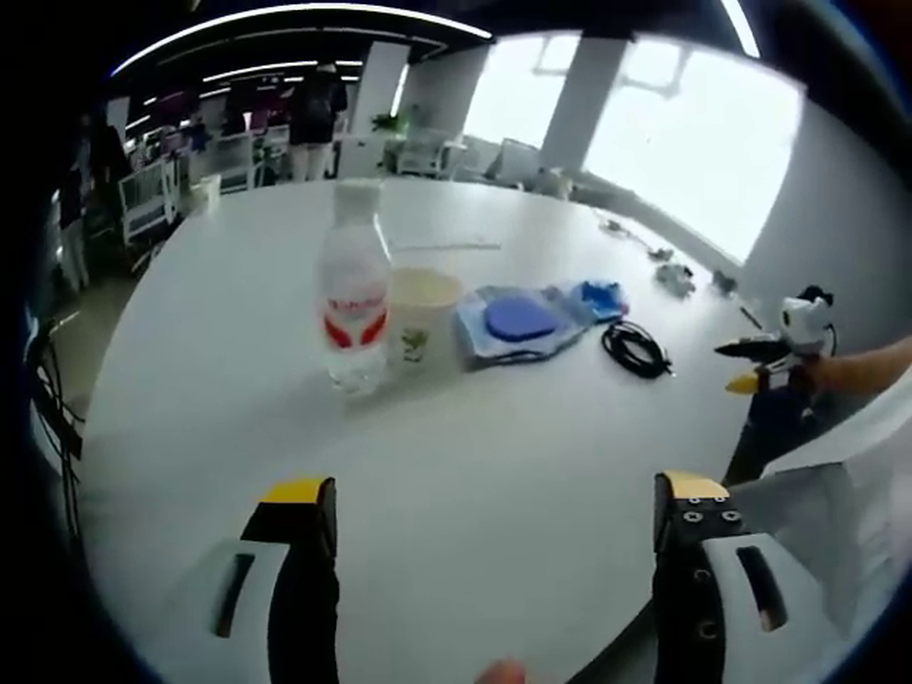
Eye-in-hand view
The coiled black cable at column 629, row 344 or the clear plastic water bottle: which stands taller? The clear plastic water bottle
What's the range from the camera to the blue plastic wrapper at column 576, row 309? 43.5 cm
